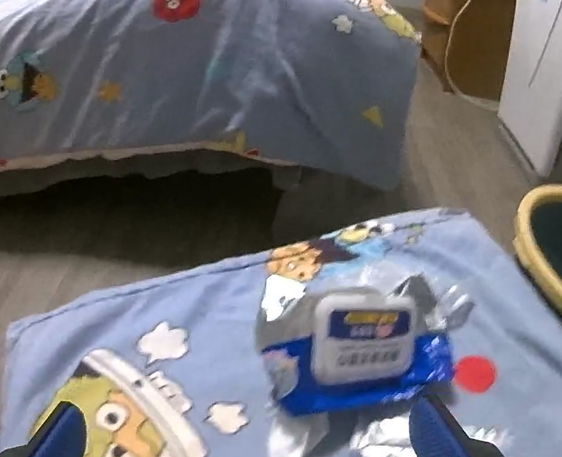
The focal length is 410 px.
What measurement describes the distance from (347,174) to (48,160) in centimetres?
54.4

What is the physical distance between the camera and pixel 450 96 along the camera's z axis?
1.40 m

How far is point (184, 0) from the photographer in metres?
0.54

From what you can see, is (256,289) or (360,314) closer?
(360,314)

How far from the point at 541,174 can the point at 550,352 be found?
779 millimetres

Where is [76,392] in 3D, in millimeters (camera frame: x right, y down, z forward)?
(-172, 135, 295)

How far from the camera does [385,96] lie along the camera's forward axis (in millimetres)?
560

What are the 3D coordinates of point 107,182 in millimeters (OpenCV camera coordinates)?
(-429, -126, 960)

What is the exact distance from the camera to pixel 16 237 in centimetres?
81.8

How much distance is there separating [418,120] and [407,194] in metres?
0.44

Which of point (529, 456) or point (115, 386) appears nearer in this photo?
point (529, 456)

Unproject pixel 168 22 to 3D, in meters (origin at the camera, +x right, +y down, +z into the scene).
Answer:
(-0.163, -0.321, 0.554)

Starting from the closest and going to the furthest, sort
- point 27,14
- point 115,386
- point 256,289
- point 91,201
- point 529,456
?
point 529,456 → point 115,386 → point 256,289 → point 27,14 → point 91,201

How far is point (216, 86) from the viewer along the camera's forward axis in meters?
0.59

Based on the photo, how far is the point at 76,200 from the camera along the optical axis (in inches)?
35.87

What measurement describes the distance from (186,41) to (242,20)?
9.0 centimetres

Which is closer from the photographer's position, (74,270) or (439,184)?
(74,270)

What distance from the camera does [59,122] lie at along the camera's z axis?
642 mm

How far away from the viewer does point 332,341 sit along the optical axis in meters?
0.27

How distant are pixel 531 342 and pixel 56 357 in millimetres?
436

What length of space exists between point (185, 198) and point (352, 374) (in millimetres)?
695

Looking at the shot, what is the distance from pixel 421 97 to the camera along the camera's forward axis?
53.60 inches

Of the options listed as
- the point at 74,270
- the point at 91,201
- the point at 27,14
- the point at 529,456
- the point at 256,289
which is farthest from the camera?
the point at 91,201
